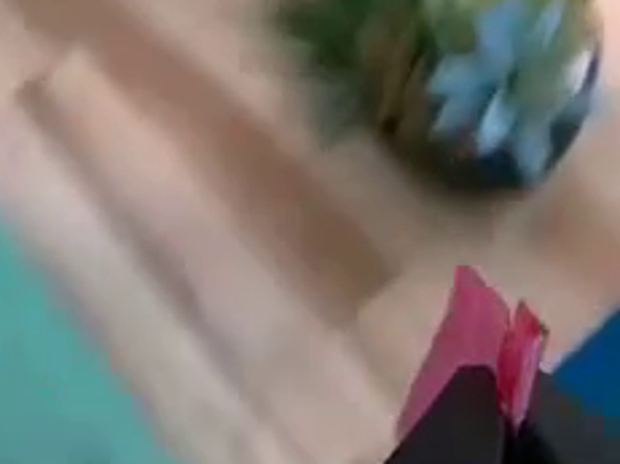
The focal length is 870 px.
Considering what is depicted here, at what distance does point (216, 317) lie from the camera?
0.386 metres

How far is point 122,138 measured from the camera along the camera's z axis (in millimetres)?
450

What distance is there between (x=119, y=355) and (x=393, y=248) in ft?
0.417

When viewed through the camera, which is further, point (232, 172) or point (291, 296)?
point (232, 172)

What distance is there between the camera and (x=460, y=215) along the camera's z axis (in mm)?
379

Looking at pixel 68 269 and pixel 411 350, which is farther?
pixel 68 269

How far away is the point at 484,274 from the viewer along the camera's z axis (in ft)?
1.188

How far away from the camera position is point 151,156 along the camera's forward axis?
440 millimetres

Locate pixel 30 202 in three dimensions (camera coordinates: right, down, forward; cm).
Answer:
(-13.3, -1.4, 44.4)

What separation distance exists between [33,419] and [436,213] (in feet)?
0.633

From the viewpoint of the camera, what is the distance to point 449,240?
14.74 inches

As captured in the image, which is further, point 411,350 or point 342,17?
point 411,350

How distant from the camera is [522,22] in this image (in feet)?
0.961

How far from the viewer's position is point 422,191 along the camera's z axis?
1.279 feet

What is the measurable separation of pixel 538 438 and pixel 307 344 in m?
0.289

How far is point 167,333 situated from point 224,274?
0.115 feet

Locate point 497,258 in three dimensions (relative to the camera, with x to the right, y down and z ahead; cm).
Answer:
(8.1, 1.1, 36.4)
